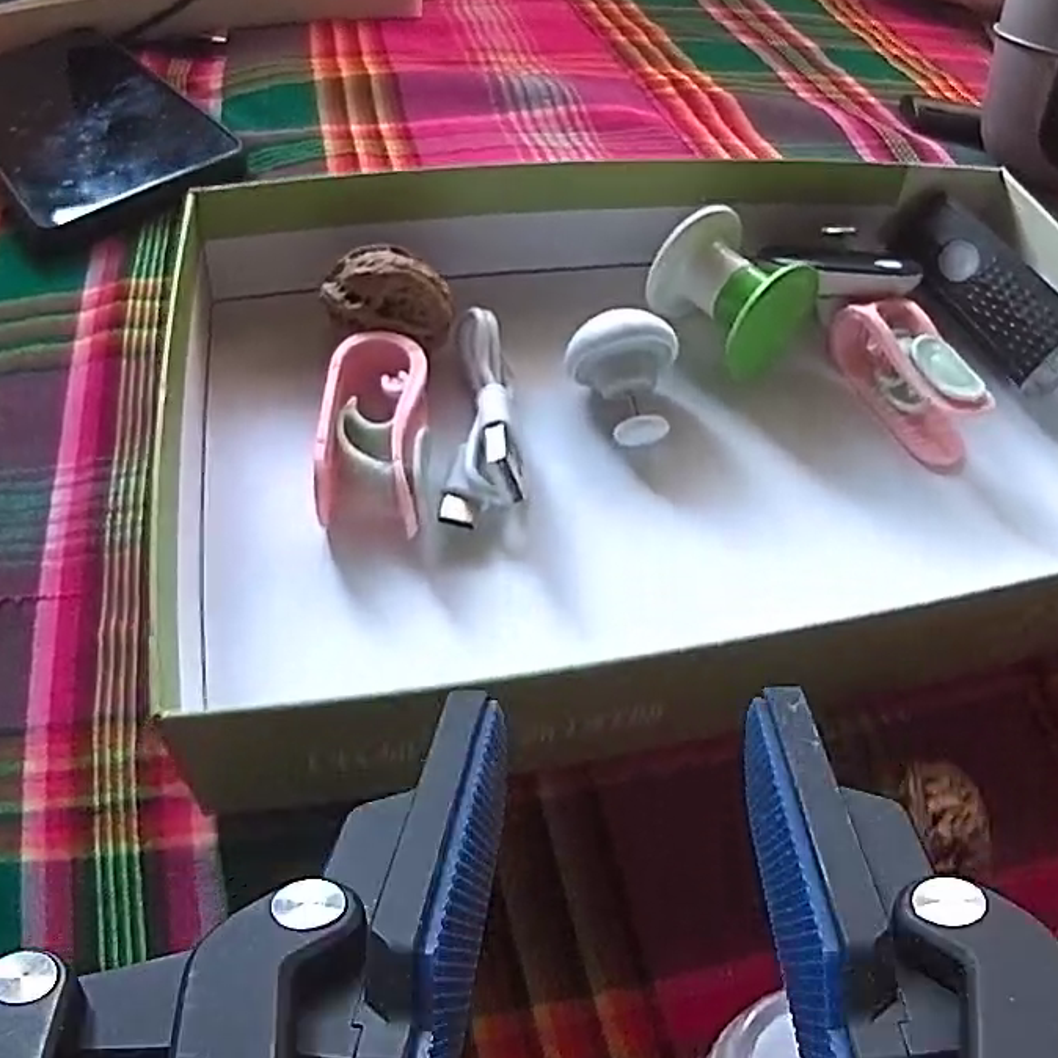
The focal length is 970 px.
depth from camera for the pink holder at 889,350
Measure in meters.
About 0.233 m.
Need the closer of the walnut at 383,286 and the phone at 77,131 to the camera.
The walnut.
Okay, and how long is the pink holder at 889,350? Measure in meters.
0.044 m, roughly.
